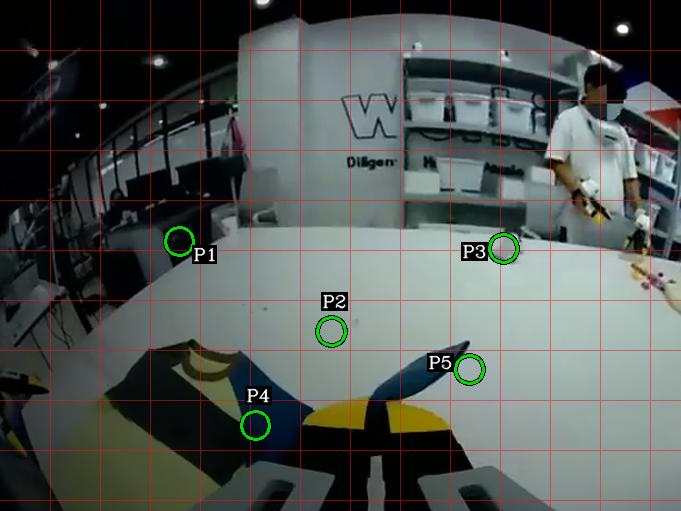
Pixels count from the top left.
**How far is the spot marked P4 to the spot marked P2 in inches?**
9.0 in.

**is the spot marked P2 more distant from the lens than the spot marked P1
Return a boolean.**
False

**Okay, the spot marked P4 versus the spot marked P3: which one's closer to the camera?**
The spot marked P4.

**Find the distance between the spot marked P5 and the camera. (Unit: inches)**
13.9 in.

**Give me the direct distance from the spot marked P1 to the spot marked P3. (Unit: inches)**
92.7 in.

